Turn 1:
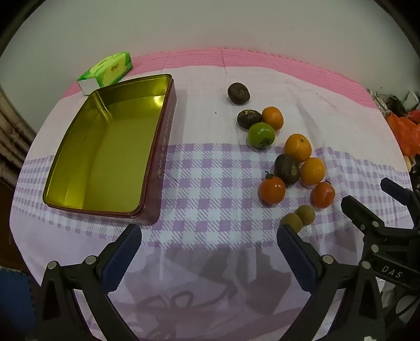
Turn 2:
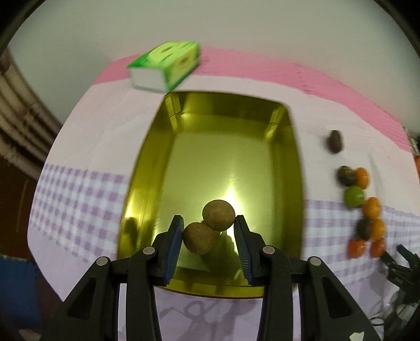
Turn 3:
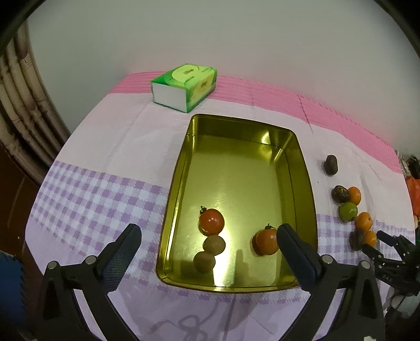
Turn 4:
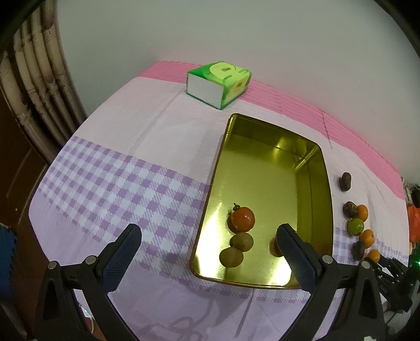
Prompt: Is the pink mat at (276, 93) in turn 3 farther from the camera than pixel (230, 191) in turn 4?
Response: yes

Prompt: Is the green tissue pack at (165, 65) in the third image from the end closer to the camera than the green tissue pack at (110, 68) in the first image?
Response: yes

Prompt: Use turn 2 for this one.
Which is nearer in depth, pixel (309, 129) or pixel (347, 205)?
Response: pixel (347, 205)

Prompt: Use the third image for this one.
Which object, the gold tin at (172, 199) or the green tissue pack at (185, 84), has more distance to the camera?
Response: the green tissue pack

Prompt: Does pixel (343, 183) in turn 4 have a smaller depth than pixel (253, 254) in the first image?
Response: no

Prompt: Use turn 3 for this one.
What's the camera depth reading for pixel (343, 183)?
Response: 9.8 inches

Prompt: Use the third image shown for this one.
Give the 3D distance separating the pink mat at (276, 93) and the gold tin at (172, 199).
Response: 16.5 inches

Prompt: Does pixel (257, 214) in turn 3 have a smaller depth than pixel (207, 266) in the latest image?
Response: no

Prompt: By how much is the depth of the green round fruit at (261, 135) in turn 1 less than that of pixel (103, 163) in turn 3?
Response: 1.8 inches

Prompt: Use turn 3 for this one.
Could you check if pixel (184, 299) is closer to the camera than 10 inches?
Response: yes

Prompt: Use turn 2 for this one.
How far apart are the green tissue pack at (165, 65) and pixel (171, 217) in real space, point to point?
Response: 9.5 inches

